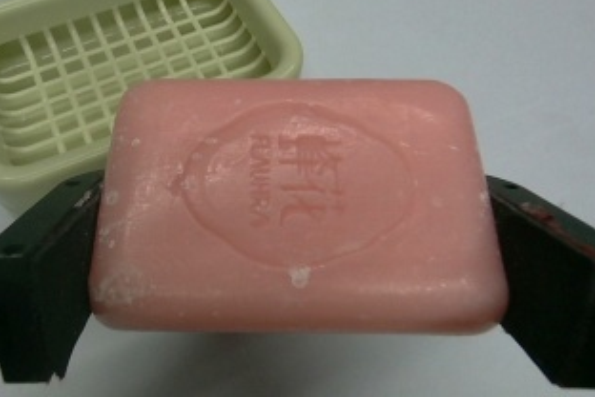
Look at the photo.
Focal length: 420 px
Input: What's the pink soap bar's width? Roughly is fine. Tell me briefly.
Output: About 5 cm, judging by the image.
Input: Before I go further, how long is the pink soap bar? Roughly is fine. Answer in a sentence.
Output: It's about 7 cm long.
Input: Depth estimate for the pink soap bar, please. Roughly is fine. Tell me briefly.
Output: Roughly 7 cm.
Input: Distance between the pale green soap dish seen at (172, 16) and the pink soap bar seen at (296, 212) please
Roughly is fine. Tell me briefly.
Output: approx 14 cm
